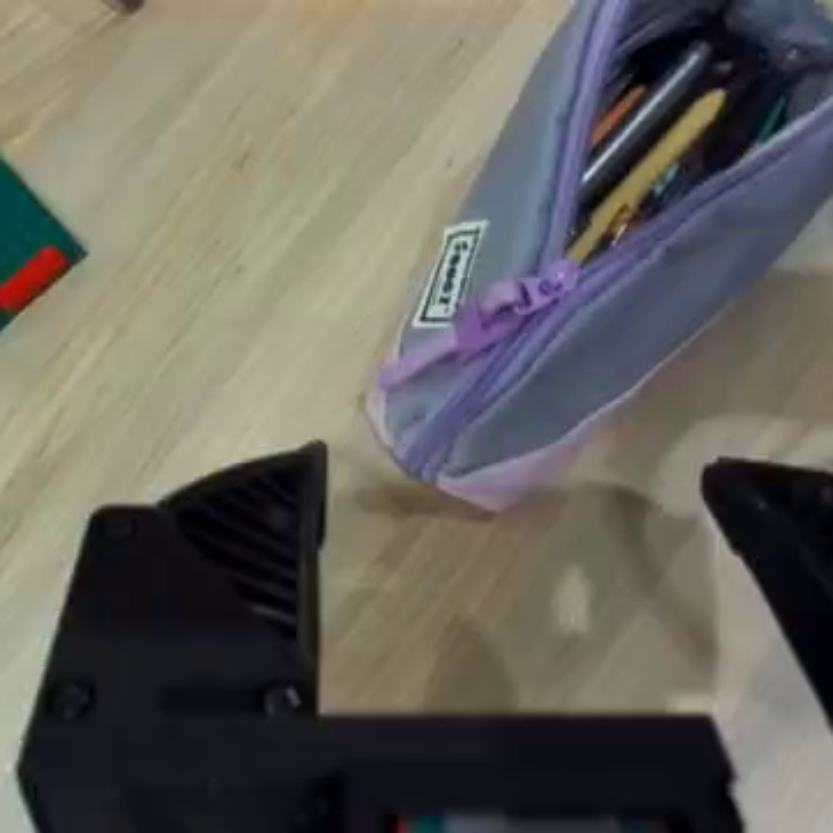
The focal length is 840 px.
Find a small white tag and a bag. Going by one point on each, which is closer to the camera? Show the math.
Small white tag: pixel (450, 278), depth ≈ 29.2 cm
Bag: pixel (542, 334), depth ≈ 24.9 cm
Depths: 24.9 < 29.2
Closer to the camera: bag
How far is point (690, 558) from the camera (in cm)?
32.3
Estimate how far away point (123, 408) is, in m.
0.346
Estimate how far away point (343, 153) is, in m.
0.361
